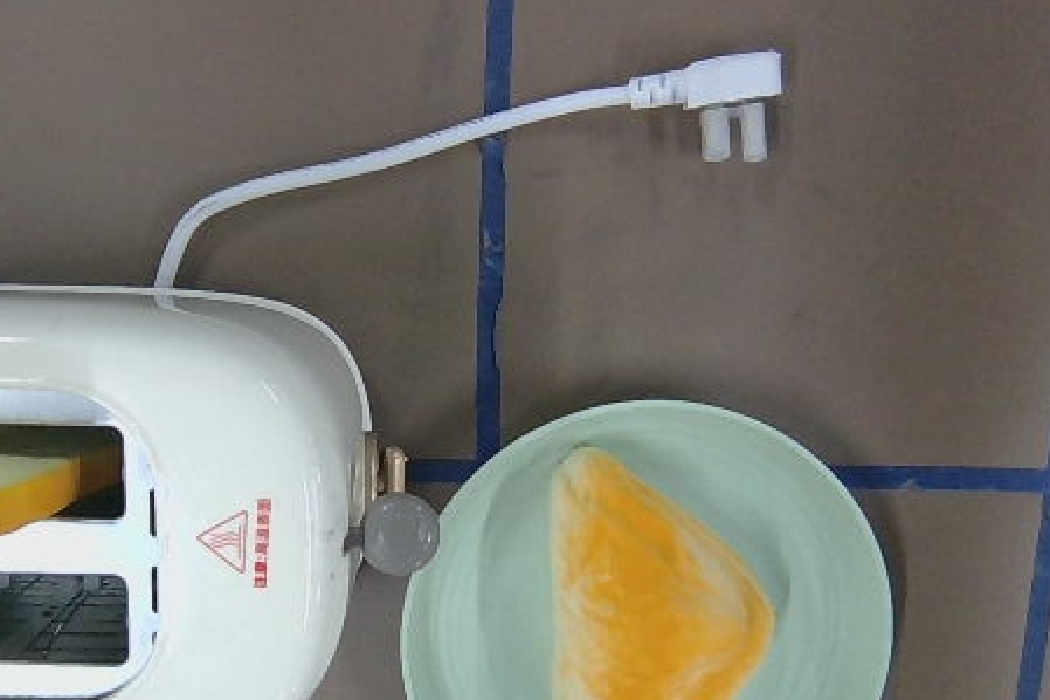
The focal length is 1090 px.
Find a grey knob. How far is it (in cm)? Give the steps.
Pixel: (401, 525)
Opposite edges: (401, 492), (401, 574)
Size in pixels = 574 - 492 = 82 px
Physical size ~ 2.4 cm
Distance from the camera = focal length * physical size / size in pixels = 1090 * 2.4 / 82 = 31.9 cm
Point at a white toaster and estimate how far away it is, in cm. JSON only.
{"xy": [162, 619], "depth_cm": 29.9}
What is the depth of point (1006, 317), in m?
0.43
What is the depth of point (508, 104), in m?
0.42
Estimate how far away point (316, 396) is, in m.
0.30
